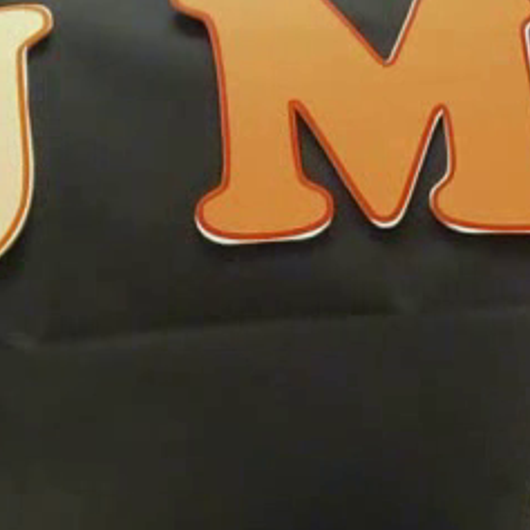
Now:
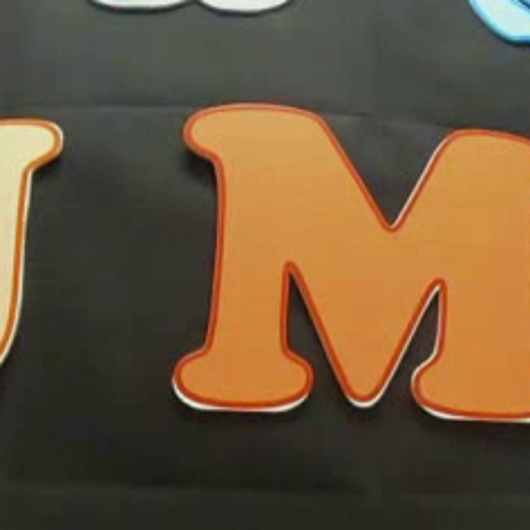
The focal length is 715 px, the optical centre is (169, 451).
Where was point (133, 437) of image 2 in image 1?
[161, 283]
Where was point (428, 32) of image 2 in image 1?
out of view
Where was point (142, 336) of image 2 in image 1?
[157, 185]
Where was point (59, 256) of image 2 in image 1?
[64, 123]
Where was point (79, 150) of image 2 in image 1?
[69, 26]
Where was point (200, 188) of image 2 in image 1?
[194, 45]
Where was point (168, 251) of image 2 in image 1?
[171, 105]
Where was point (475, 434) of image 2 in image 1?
[500, 249]
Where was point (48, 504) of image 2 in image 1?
[89, 365]
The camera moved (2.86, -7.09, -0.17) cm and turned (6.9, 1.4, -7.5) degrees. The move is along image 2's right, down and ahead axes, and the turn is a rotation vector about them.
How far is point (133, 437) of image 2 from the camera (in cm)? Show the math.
Same point in image 1: (161, 283)
Lens distortion: too large to triangulate
Estimated depth ≈ 60.5 cm
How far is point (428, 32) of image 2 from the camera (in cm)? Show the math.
Same point in image 1: out of view, so can't triangulate
Estimated depth ≈ 58.8 cm
